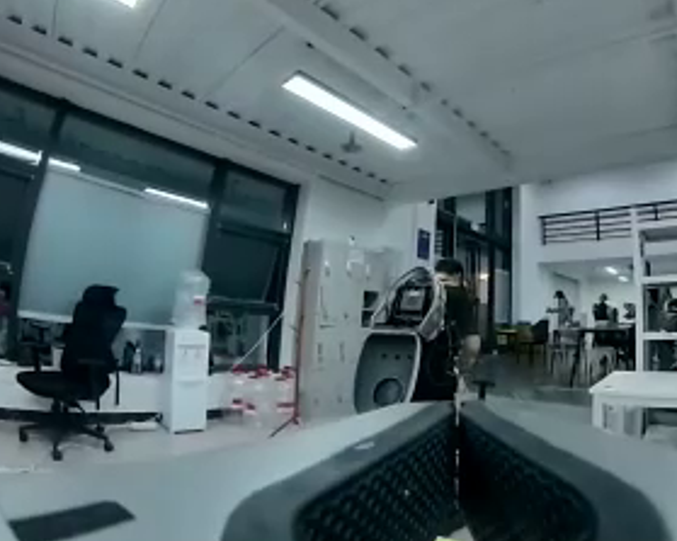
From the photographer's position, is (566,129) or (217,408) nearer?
(566,129)

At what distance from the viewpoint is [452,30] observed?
199.4 cm

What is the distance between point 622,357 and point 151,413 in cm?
550.3

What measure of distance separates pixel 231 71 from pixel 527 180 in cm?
323.3

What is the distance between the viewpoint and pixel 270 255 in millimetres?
4605

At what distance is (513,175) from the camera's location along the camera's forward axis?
3.73 metres

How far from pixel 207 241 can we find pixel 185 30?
2219mm

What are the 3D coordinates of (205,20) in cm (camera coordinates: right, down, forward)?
(-105.0, -169.5, 232.9)

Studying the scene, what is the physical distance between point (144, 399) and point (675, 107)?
529.3cm

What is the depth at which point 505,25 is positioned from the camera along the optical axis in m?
1.82

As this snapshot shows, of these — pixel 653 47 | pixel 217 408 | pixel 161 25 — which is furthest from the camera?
pixel 217 408

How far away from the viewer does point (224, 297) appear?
4.27 m

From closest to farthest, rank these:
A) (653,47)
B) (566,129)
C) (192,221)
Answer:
(653,47), (566,129), (192,221)

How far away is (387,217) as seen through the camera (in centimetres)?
521.9

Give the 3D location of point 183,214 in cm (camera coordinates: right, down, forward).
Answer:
(-169.0, -56.4, 404.4)

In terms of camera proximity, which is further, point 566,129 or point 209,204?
point 209,204

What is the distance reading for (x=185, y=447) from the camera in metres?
2.83

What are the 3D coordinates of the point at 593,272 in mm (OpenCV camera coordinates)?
(4829, 161, 5922)

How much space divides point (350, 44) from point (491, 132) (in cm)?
174.9

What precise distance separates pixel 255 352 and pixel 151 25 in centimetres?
339.7

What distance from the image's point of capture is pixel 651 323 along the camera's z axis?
6.870 feet

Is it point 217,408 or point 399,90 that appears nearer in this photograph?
point 399,90

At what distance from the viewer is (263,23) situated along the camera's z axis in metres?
2.29
